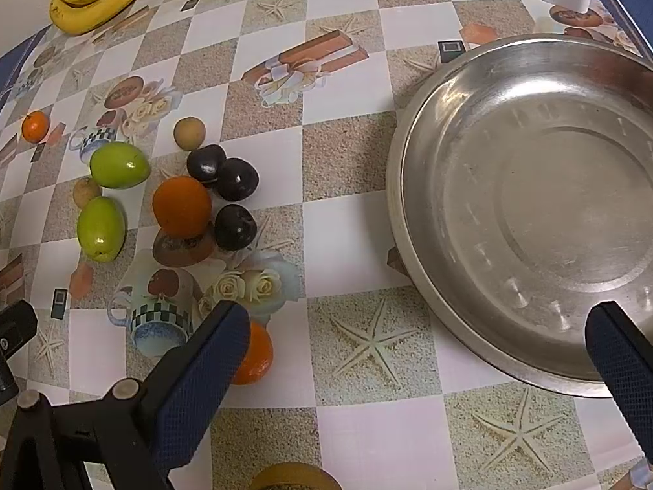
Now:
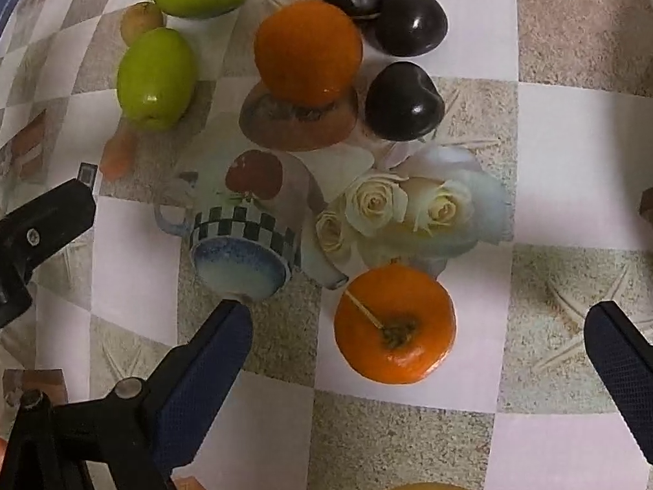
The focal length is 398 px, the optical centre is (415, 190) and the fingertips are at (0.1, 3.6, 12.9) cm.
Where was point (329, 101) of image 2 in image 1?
[197, 233]
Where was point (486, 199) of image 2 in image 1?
[287, 276]
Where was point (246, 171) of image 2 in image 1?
[159, 282]
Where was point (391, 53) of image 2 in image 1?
[228, 200]
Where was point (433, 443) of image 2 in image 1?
[282, 432]
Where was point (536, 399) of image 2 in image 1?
[340, 394]
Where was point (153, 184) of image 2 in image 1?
[106, 297]
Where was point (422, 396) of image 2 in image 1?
[270, 401]
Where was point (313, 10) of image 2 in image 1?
[181, 181]
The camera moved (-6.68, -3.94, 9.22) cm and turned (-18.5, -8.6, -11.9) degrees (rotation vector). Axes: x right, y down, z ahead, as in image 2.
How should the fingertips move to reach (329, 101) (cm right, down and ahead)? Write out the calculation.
Same point in image 1: (197, 233)
Lens distortion: too large to triangulate
Estimated depth ≈ 14.2 cm
Right of the camera ≈ -3.2 cm
Down from the camera ≈ -3.3 cm
Offset = (right, down, depth) − fingertips = (-3.2, -3.3, 14.2) − (0.1, 3.6, 12.9) = (-3.3, -6.9, 1.3) cm
If I closed now, would that point be between the fingertips? no
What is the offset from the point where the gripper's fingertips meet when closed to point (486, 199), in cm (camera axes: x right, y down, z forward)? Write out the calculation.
Same point in image 1: (287, 276)
Lens distortion: too large to triangulate
Estimated depth ≈ 13.9 cm
Right of the camera = (x − centre x) × depth ÷ focal length = (486 − 415) × 13.9 ÷ 398 = 2.5 cm
Down from the camera = (y − centre y) × depth ÷ focal length = (199 − 190) × 13.9 ÷ 398 = 0.3 cm
Offset = (right, down, depth) − fingertips = (2.5, 0.3, 13.9) − (0.1, 3.6, 12.9) = (2.4, -3.3, 1.0) cm
If I closed now, would that point be between the fingertips? no
